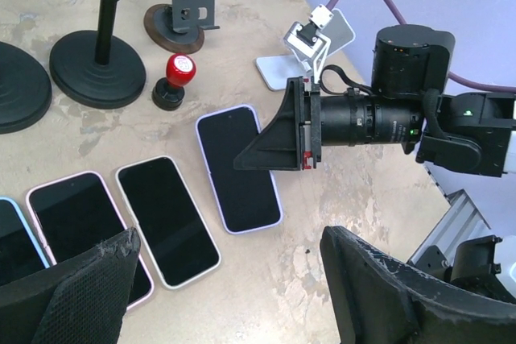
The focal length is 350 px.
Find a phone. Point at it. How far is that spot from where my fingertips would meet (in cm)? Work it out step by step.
Where the fingertips would meet: at (237, 234), depth ≈ 14.8 cm
Phone: at (180, 245), depth ≈ 39.1 cm
Forward = object depth - fingertip depth = 39.1 - 14.8 = 24.3 cm
Right of the fingertips ≈ -7.7 cm
Down from the fingertips ≈ 5.4 cm
Straight-line distance = √(forward² + right² + down²) = √(24.3² + (-7.7)² + 5.4²) = 26.1 cm
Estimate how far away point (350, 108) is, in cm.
36.7
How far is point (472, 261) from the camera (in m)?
0.449
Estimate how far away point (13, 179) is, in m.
0.346
